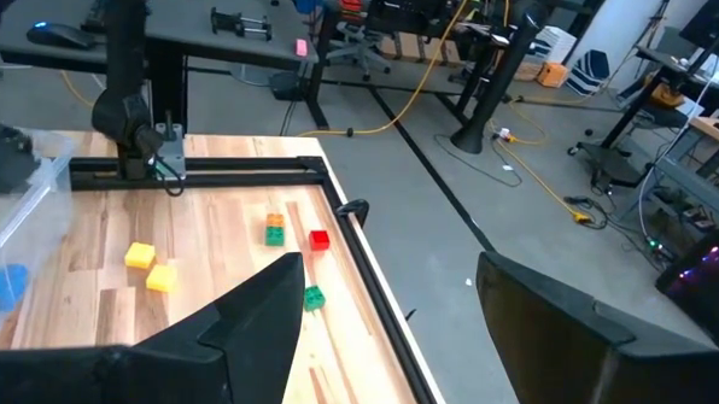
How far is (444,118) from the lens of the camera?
3.367m

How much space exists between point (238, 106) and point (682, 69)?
2.962m

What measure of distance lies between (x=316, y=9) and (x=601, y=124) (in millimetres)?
3381

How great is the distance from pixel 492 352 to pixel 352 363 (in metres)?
1.349

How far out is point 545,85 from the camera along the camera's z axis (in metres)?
4.801

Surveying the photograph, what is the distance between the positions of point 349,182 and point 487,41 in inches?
57.21

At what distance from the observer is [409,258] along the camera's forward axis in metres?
2.017

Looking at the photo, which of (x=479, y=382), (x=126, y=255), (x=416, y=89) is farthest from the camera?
(x=416, y=89)

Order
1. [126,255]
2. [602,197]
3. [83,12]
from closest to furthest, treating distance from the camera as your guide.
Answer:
[126,255]
[83,12]
[602,197]

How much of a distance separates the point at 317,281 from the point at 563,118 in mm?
4235

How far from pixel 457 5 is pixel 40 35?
2298 mm

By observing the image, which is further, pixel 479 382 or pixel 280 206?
pixel 479 382

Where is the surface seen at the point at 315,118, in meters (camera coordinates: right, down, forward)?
(-0.312, -0.590, 2.776)

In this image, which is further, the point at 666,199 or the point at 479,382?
the point at 666,199

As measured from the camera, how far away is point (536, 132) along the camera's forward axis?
368.6cm

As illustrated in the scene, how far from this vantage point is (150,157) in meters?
0.698

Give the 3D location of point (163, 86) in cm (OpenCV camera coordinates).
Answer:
(-51.1, -30.1, 101.1)

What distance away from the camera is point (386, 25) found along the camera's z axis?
2257 mm

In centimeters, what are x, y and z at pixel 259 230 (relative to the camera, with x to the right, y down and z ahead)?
(-18.5, 5.4, 72.8)

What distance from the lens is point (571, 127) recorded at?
3998 mm

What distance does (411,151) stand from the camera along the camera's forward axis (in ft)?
9.233

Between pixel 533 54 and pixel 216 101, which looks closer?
pixel 216 101

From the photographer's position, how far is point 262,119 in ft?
8.400
